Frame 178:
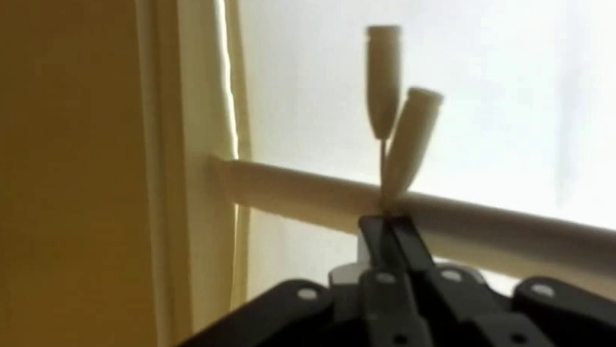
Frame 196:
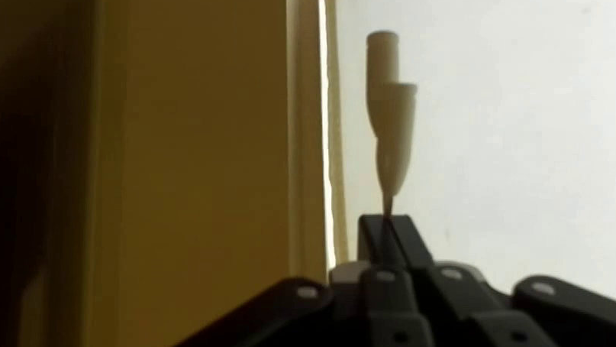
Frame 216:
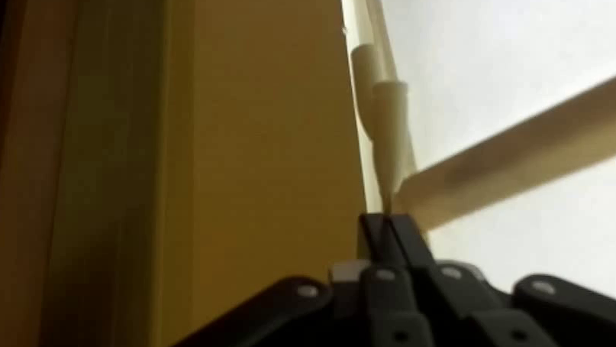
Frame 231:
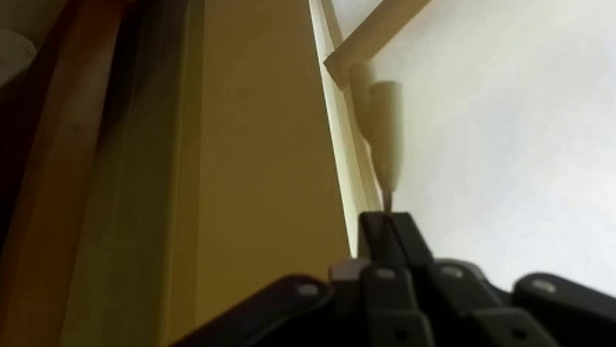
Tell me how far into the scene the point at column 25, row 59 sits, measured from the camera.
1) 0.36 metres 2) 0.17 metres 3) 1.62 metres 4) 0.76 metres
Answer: 4
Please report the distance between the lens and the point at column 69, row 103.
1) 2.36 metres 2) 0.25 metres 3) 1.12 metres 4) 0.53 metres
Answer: 4
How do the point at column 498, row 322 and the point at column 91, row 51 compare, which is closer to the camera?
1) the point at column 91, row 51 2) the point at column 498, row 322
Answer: 2
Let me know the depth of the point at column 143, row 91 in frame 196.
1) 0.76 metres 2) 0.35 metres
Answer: 2
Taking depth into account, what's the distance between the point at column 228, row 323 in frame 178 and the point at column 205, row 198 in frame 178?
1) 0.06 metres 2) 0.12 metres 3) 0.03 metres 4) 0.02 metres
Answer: 2
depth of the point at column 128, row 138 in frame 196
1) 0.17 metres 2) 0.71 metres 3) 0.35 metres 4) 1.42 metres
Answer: 3
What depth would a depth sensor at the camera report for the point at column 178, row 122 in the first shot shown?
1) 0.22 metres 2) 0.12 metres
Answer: 1
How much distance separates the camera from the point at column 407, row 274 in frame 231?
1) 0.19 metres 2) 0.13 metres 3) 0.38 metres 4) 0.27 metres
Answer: 2
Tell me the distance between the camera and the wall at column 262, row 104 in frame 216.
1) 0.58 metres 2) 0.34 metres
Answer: 2
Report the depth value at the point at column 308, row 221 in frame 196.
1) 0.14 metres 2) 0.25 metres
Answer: 2
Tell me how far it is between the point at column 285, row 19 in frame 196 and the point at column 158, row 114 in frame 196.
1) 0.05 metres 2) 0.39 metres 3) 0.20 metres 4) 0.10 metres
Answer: 4
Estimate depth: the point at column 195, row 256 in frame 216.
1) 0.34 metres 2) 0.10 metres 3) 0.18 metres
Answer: 1
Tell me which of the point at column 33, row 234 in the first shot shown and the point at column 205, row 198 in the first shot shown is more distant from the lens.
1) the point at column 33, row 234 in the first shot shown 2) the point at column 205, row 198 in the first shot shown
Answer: 1
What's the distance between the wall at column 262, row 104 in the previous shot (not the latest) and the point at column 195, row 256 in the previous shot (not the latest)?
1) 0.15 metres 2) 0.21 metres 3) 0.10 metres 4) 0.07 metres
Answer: 3
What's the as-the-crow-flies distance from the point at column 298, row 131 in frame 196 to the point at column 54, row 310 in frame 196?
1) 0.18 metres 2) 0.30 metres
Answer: 2
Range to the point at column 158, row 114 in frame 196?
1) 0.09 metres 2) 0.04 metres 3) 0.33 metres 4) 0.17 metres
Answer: 3
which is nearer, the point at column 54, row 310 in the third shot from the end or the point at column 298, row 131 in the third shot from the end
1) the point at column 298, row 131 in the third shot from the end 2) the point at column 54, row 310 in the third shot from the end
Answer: 1
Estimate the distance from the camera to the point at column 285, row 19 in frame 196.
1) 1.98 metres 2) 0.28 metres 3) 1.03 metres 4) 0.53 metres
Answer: 2
